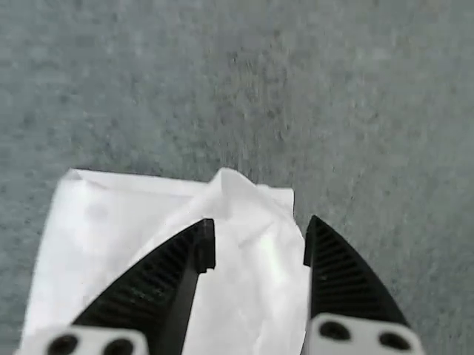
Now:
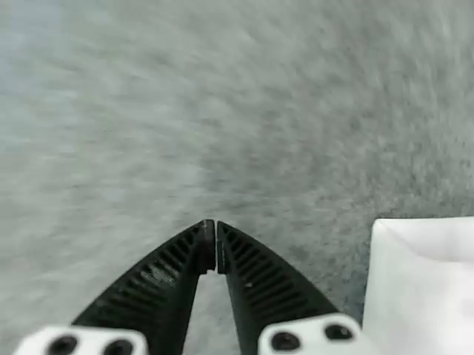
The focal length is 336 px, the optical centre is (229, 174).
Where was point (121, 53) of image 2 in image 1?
out of view
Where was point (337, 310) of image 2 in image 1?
on the gripper
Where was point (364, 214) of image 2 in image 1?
[63, 169]
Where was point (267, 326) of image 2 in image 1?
on the gripper
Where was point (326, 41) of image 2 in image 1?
[45, 39]
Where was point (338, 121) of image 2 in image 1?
[49, 96]
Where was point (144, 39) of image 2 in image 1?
out of view
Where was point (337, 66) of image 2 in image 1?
[52, 58]
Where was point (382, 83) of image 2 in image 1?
[87, 77]
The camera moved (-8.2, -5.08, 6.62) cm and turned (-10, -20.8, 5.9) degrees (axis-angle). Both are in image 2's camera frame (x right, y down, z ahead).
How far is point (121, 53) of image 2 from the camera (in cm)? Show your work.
In image 1: out of view, so can't triangulate
Depth ≈ 13.7 cm
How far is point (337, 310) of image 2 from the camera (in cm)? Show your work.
In image 1: it moves with the camera, so can't triangulate
Depth ≈ 8.3 cm
